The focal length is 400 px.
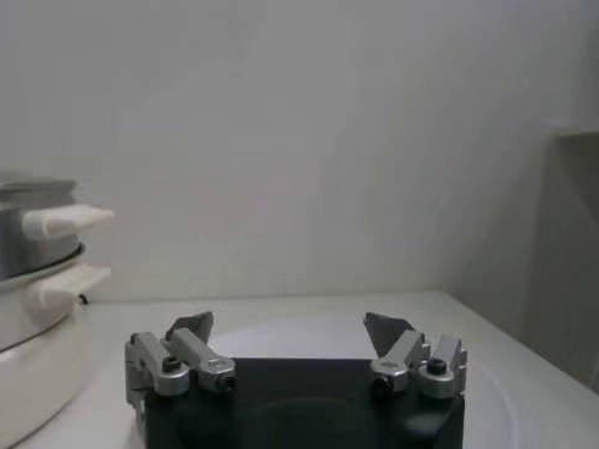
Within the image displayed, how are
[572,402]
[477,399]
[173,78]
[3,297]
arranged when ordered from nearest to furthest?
[3,297], [477,399], [572,402], [173,78]

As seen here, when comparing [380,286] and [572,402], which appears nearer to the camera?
[572,402]

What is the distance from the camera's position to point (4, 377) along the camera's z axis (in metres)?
0.303

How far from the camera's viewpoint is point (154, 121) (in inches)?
25.40

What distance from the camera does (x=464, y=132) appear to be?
71.0 centimetres

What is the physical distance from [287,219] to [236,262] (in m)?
0.119

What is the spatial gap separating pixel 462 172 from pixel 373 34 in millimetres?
281

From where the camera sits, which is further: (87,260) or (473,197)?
(473,197)

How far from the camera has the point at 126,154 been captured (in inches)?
25.59

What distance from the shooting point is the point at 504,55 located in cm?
69.5

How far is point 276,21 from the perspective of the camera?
2.102 feet

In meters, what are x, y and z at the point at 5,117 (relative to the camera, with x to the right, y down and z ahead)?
(-0.486, -0.177, 0.624)

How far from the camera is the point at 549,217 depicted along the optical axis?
75.7 cm

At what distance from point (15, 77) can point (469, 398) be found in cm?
77.3

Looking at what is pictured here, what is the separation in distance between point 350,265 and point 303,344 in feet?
0.835

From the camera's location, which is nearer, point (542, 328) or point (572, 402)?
point (572, 402)

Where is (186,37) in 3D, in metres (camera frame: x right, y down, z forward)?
(-0.183, -0.301, 0.629)

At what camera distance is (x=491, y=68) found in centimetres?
69.6

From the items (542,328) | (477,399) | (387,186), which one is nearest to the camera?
(477,399)

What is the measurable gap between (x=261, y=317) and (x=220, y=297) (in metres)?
0.119

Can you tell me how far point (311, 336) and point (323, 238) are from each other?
0.233 m

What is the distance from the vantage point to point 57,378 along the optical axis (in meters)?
0.355

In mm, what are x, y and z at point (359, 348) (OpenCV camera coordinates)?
(72, 152, 495)
